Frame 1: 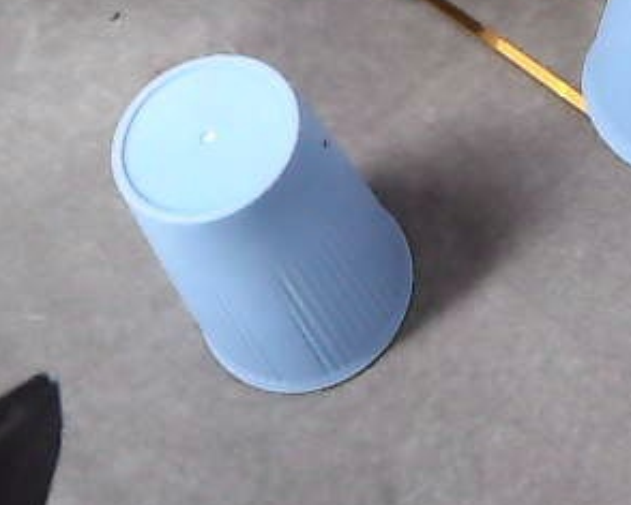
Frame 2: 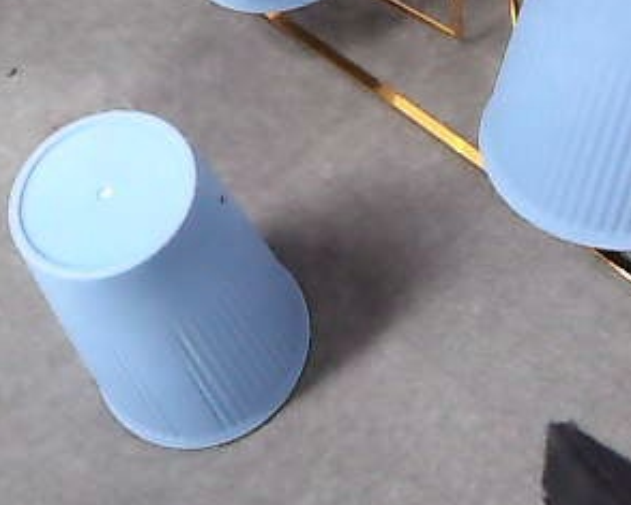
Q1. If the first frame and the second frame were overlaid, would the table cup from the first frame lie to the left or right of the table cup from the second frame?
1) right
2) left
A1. 1) right

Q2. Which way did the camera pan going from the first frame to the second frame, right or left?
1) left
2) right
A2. 2) right

